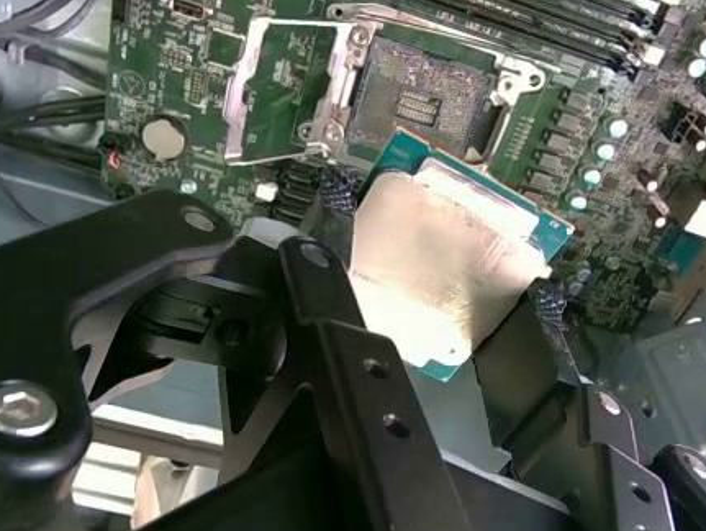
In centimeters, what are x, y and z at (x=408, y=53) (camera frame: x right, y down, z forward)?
(2.5, -9.4, 29.6)

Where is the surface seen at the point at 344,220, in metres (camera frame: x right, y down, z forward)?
(-0.002, -0.009, 0.133)

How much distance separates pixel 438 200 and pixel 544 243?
0.029 m

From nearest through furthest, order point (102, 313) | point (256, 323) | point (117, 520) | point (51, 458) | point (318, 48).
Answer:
point (51, 458) < point (102, 313) < point (256, 323) < point (318, 48) < point (117, 520)

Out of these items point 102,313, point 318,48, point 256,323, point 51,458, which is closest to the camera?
point 51,458

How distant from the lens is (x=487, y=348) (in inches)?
5.96

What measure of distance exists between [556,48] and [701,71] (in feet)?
0.214

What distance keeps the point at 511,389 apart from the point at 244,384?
0.187 ft

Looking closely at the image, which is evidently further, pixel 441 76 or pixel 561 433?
pixel 441 76

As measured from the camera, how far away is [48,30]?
320mm

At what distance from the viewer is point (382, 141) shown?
319 millimetres

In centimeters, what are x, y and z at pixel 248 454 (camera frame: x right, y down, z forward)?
(-1.6, 2.9, 10.0)

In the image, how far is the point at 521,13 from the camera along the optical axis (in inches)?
11.23

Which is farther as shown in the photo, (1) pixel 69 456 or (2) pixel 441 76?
(2) pixel 441 76

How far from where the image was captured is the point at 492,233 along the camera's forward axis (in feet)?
0.457

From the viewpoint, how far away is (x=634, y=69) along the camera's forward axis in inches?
11.15

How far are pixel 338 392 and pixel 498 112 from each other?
25.6cm

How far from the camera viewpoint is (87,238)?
9.0cm

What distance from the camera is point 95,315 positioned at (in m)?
0.082

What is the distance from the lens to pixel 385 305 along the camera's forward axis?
0.147 meters

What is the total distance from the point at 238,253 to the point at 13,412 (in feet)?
0.173

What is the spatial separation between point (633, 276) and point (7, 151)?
34.1cm

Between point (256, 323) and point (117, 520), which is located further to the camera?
point (117, 520)
